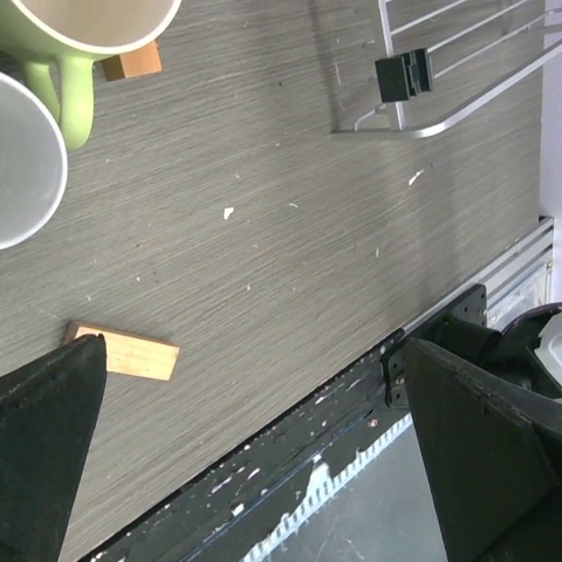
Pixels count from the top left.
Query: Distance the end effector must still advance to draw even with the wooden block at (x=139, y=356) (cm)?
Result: 9.5 cm
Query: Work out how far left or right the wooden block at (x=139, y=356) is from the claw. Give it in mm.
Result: left 78 mm
